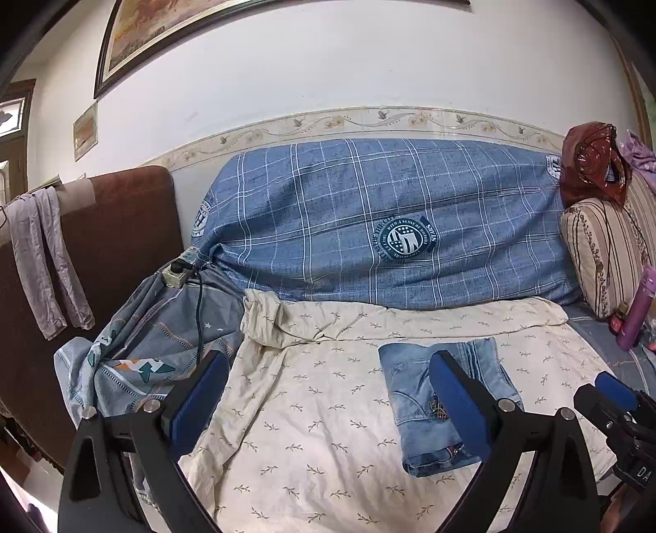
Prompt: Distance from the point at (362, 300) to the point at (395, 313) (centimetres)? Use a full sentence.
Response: In the real scene, the point at (395, 313) and the point at (362, 300) are separated by 8.5 centimetres, point to point.

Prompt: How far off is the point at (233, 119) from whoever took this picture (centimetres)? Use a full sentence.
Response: The distance from the camera to the point at (233, 119) is 77.6 centimetres.

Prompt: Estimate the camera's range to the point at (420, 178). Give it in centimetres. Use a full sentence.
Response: By my estimate, the point at (420, 178) is 56.8 centimetres from the camera.

